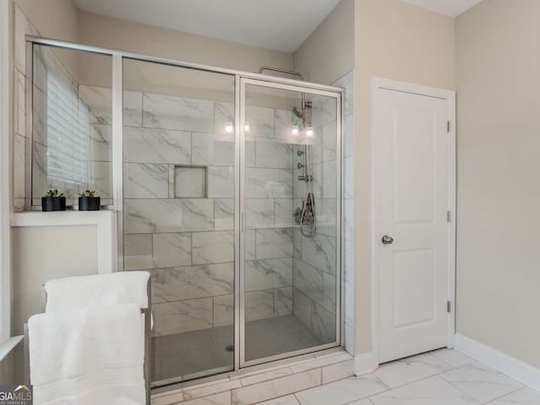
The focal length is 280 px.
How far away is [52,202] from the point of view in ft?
4.69

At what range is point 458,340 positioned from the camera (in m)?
2.29

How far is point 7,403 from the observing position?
1.05 m

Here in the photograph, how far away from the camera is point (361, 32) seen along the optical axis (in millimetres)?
2004

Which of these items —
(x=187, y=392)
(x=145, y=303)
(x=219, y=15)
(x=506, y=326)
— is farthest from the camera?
(x=219, y=15)

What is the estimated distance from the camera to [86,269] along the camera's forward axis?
1.50 metres

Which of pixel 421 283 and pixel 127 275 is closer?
pixel 127 275

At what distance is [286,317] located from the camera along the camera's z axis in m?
2.37

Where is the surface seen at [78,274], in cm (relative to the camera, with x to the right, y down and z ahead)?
(-102, 38, 149)

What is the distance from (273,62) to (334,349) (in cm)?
282

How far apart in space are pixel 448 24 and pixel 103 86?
274 centimetres

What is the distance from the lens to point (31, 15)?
1.58 m

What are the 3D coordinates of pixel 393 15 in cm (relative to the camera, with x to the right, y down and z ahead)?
(95, -144, 211)

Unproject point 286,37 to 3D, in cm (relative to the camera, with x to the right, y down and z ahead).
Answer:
(16, -162, 271)

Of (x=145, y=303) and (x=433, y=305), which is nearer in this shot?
(x=145, y=303)

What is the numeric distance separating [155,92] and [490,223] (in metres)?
2.68

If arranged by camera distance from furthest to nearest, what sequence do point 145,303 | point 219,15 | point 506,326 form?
point 219,15
point 506,326
point 145,303

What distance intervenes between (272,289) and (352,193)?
1.03m

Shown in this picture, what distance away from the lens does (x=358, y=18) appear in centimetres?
200

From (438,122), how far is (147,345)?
8.45 feet

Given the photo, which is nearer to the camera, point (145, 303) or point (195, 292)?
point (145, 303)

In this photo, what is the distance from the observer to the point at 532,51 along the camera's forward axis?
181cm

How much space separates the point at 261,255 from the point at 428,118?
1772 mm
